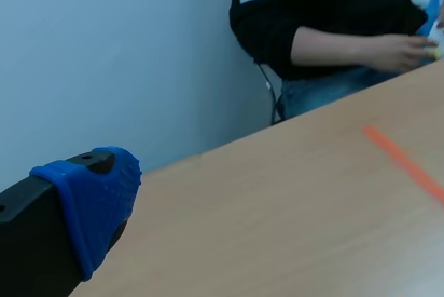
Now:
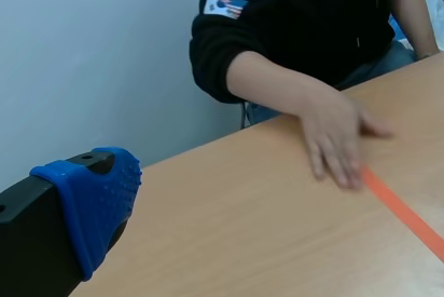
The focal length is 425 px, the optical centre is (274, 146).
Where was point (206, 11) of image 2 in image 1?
[241, 0]
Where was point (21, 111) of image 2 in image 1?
[58, 107]
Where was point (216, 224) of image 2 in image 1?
[257, 218]
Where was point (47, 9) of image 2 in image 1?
[83, 5]
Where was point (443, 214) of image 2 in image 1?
out of view
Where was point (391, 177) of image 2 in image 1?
[439, 171]
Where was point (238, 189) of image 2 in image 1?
[279, 183]
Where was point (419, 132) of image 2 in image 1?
out of view
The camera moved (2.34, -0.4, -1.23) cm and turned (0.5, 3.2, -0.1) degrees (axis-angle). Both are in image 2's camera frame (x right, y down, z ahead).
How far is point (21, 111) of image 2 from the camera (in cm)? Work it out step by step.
In image 1: (58, 107)
Lens distortion: small
Corrected for the turn = (58, 107) rotated by (-0.5, -3.2, 0.1) degrees = (27, 109)
Disparity in x = 27 − 21 = 6 px, too small to triangulate
Depth by eye ≈ 91.8 cm
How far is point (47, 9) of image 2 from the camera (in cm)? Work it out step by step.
In image 1: (83, 5)
Lens distortion: small
Corrected for the turn = (83, 5) rotated by (-0.5, -3.2, 0.1) degrees = (55, 5)
Disparity in x = 55 − 47 = 8 px, too small to triangulate
Depth by eye ≈ 87.9 cm
